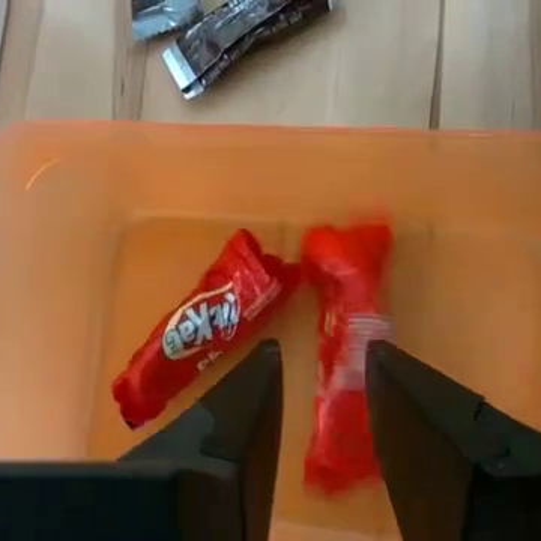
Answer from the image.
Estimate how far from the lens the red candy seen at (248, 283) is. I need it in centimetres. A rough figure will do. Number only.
16
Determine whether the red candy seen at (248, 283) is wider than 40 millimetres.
No.
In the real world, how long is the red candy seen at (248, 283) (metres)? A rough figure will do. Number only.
0.07
